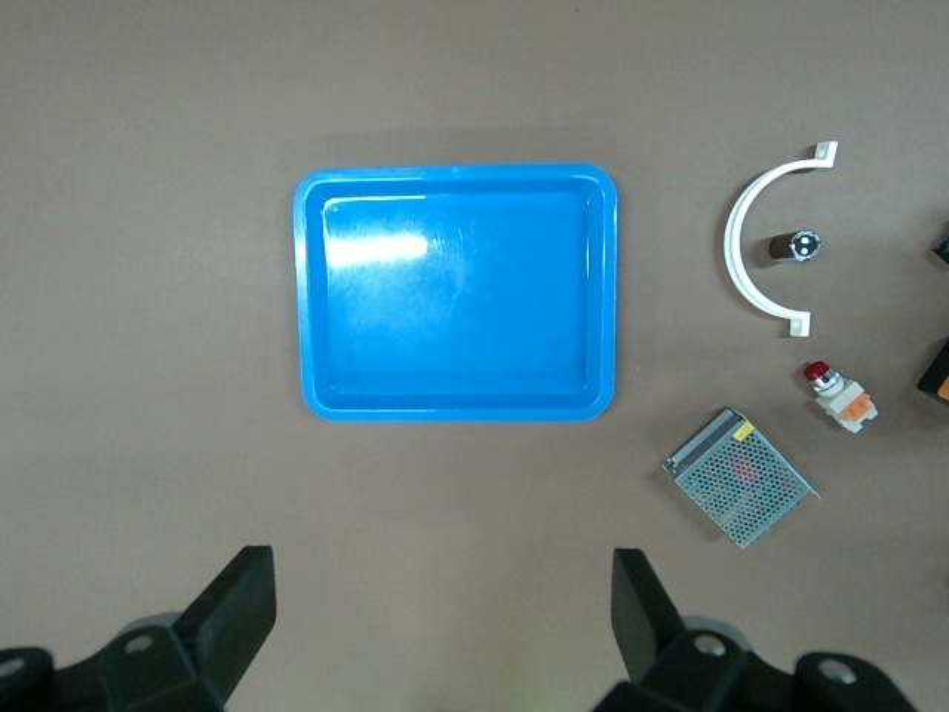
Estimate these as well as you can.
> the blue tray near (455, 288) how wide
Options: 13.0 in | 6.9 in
13.0 in
